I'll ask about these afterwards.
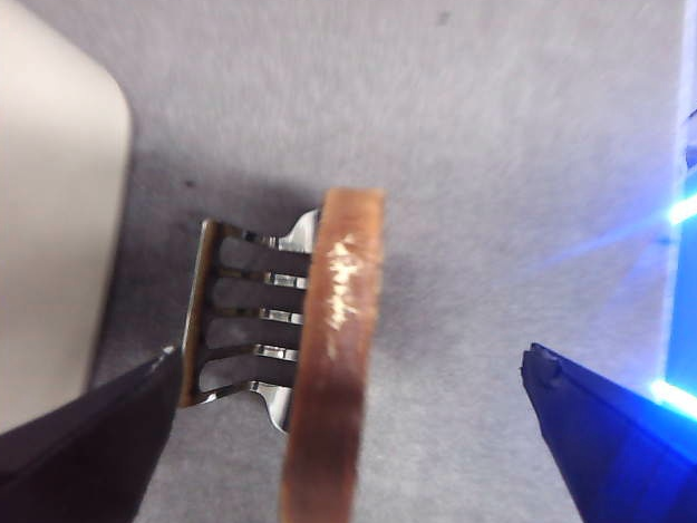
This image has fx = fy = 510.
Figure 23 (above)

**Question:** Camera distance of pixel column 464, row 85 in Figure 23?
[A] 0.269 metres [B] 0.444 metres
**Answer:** [A] 0.269 metres

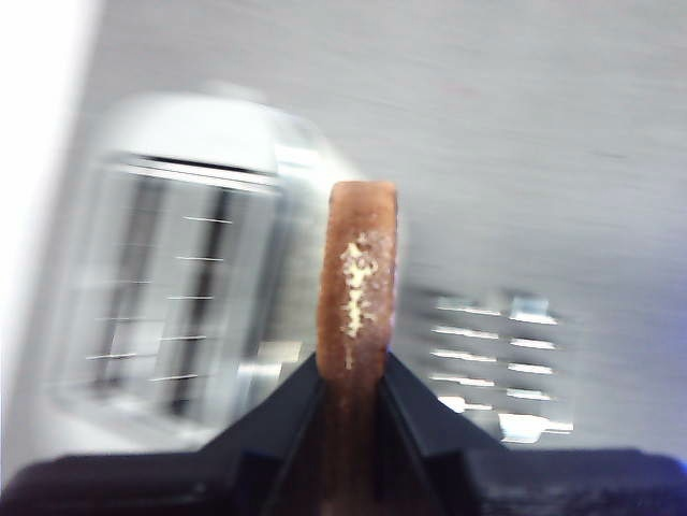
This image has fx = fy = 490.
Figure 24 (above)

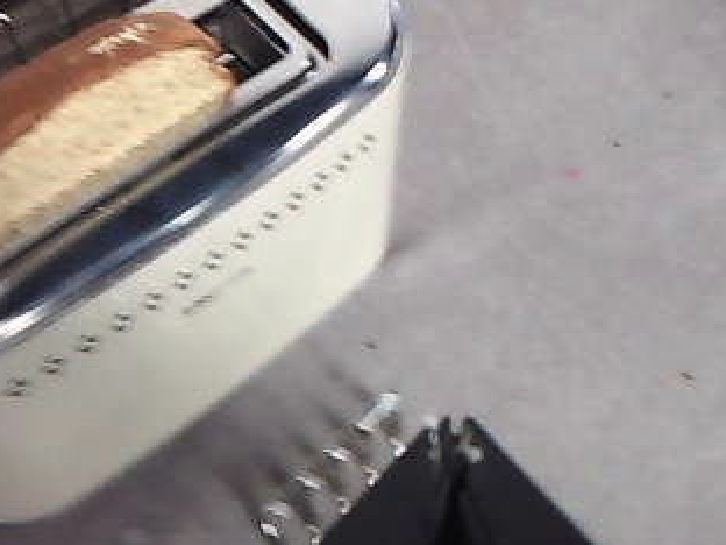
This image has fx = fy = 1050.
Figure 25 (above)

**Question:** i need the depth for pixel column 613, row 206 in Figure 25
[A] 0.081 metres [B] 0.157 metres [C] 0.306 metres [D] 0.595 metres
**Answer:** [D] 0.595 metres

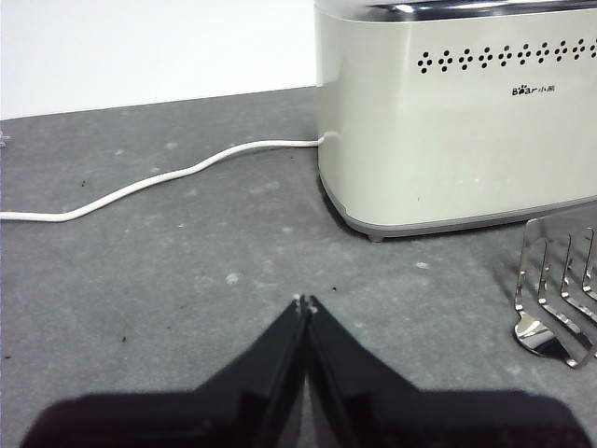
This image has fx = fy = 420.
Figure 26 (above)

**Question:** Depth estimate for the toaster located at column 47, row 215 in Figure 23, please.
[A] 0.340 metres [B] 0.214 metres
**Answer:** [B] 0.214 metres

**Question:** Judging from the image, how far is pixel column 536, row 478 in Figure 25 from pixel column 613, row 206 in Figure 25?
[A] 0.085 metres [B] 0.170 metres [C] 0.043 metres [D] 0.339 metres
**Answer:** [B] 0.170 metres

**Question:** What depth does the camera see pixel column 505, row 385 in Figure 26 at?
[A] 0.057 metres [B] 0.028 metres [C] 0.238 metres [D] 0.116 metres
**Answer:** [C] 0.238 metres

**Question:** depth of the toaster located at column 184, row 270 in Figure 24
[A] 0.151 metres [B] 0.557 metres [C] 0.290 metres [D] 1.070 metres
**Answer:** [C] 0.290 metres

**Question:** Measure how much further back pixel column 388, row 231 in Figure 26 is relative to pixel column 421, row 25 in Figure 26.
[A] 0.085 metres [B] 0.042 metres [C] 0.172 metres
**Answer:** [A] 0.085 metres

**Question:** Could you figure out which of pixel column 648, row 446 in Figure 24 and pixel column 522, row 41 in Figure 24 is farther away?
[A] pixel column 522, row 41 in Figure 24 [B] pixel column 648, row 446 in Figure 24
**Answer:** [A] pixel column 522, row 41 in Figure 24

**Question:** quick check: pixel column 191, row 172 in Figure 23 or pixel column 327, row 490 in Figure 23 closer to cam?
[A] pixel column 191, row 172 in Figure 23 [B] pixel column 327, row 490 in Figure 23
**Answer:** [B] pixel column 327, row 490 in Figure 23

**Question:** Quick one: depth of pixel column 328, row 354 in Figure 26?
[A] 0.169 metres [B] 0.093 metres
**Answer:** [B] 0.093 metres

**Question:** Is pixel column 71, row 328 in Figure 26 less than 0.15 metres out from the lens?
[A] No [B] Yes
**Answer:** [A] No

